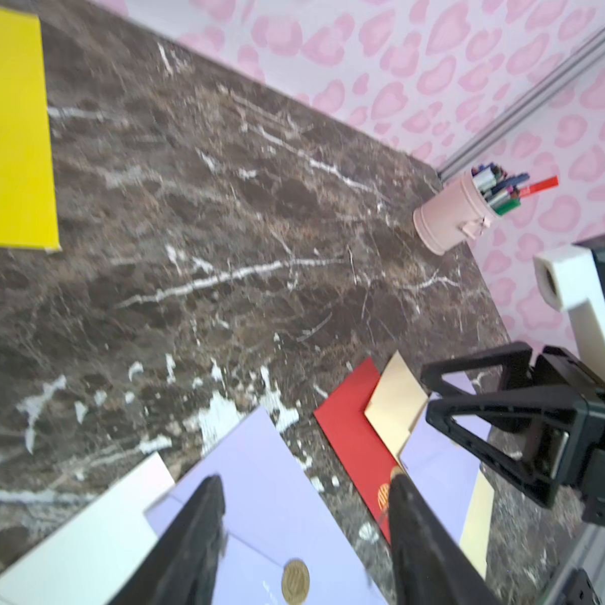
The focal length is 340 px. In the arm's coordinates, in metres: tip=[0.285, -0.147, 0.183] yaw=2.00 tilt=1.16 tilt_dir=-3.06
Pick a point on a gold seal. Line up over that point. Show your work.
Gold seal: at (295, 583)
Going straight down, the gripper lands at: (136, 516)
Error right in the image ~ 0.123 m
Error up in the image ~ -0.037 m
Image right, in the arm's axes = (cos(yaw), sin(yaw)) = (cos(2.00), sin(2.00)) = (-0.416, 0.909)
Image up, in the arm's axes = (-sin(yaw), cos(yaw)) = (-0.909, -0.416)
Move = error right * image right + error up * image up = 0.123 * (-0.416, 0.909) + (-0.037) * (-0.909, -0.416) = (-0.018, 0.127) m
Target = tip + move = (0.285, -0.147) + (-0.018, 0.127) = (0.267, -0.020) m
Length of the move = sqrt((-0.018)**2 + 0.127**2) = 0.128 m
Already lined up (within 0.02 m)? 0.128 >= 0.02, so no
